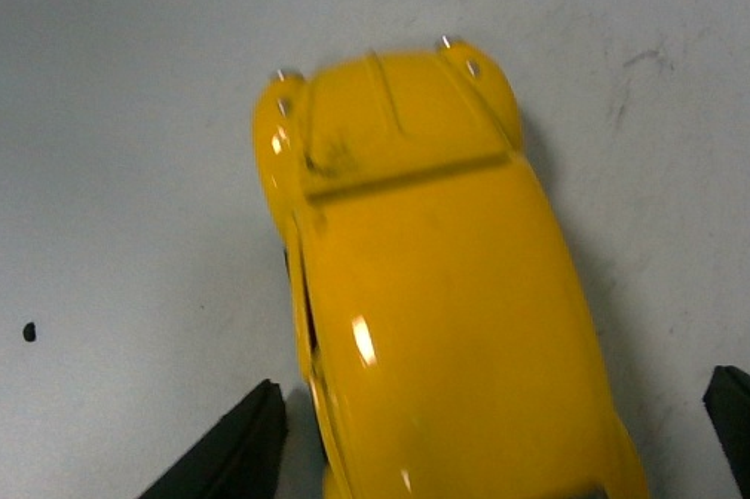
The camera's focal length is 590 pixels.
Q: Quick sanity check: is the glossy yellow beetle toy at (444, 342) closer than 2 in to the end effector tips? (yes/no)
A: Yes.
